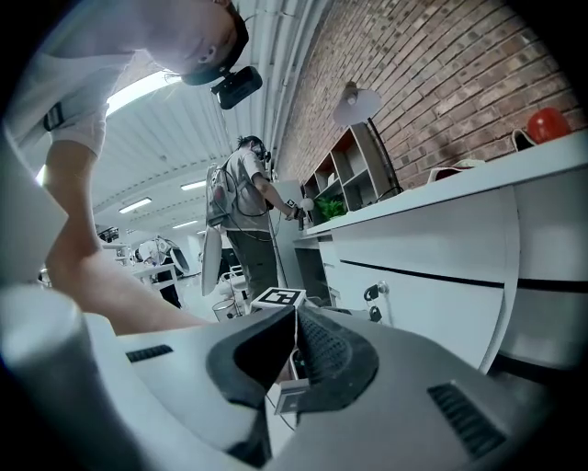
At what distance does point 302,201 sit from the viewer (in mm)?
1305

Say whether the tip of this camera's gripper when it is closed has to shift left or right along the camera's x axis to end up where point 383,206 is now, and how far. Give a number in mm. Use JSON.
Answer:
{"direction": "right", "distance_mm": 83}

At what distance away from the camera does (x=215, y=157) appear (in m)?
2.633

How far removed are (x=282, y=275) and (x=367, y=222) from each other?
5.130 feet

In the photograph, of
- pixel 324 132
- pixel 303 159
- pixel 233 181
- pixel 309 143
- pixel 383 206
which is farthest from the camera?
pixel 303 159

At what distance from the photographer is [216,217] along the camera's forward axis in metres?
0.755

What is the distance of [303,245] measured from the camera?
106.7 cm

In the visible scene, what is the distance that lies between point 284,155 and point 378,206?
8.788ft

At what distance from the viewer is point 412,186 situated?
0.536 meters

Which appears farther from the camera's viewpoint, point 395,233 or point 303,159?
point 303,159

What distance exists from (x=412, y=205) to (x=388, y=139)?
81.2 cm

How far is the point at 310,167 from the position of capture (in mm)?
1508

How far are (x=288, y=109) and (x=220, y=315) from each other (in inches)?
105.08

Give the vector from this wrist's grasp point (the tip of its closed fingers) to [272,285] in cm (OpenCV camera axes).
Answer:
(-13.5, 24.7, 71.6)

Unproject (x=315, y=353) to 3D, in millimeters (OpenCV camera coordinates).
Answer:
(14, 79, 77)

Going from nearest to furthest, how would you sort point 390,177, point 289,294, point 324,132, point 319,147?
point 289,294
point 390,177
point 324,132
point 319,147

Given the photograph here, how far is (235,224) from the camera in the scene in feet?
2.552

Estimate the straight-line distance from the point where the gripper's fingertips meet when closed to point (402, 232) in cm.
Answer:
16.0

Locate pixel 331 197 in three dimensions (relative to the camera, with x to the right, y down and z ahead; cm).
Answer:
(31.8, -35.1, 118.9)

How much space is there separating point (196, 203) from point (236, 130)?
2745 mm

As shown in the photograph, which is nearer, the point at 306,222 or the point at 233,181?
the point at 233,181

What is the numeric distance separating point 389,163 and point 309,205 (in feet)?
3.207

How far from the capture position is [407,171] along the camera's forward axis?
0.539 meters

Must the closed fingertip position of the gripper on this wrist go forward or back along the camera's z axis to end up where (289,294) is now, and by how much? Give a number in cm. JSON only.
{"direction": "forward", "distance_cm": 9.4}

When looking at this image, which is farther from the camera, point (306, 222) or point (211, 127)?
point (211, 127)

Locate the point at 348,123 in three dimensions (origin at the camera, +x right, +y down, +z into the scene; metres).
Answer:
(0.162, -0.345, 0.340)

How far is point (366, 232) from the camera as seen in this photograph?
0.220m
